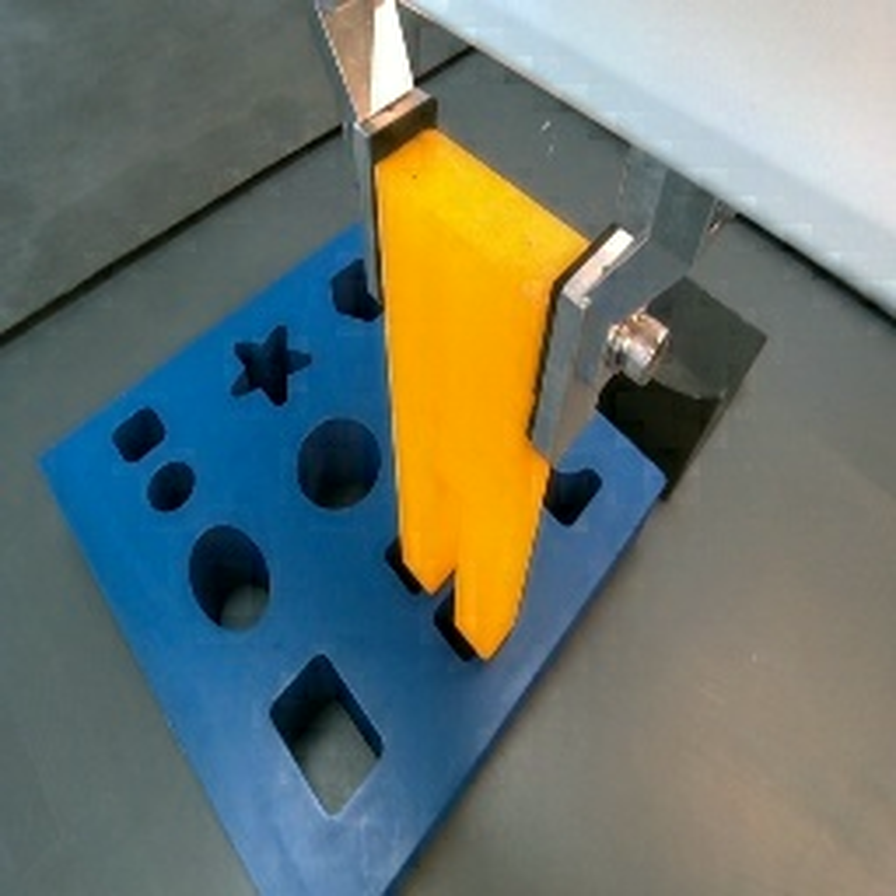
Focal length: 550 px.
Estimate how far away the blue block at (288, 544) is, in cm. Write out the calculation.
Physical size: about 23.0 cm
Edge pixels: (111, 407), (510, 716)
Size in pixels = sqrt((510 - 111)^2 + (716 - 407)^2) = 505 px
Depth = focal length * physical size / size in pixels = 550 * 23.0 / 505 = 25.0 cm
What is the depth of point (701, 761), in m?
0.264
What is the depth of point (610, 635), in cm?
29.1
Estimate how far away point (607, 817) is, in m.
0.252
